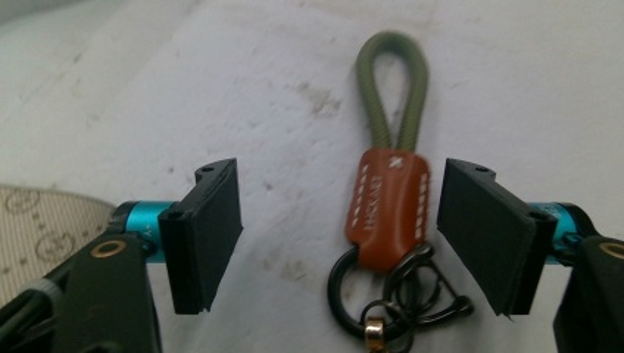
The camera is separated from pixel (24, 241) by 8.8 cm.
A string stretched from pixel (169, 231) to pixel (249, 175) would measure 5.6 cm.
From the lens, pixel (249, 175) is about 12.0 cm away.
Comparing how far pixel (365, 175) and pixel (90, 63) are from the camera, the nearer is pixel (365, 175).
